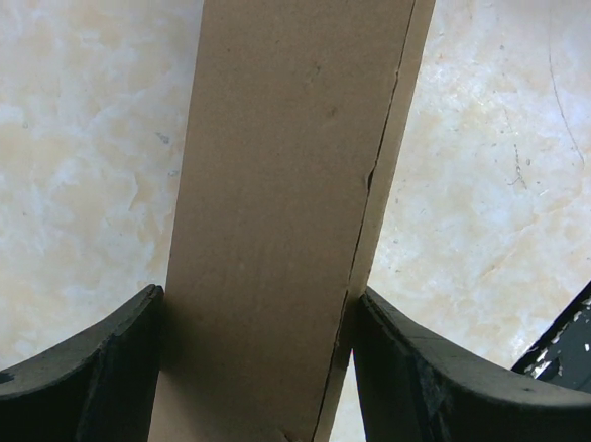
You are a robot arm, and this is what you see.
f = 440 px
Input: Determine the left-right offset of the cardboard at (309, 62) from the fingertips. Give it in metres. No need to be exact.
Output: Maybe 0.01 m to the right.
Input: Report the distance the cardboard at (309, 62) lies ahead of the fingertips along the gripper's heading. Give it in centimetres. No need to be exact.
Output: Still 1 cm.
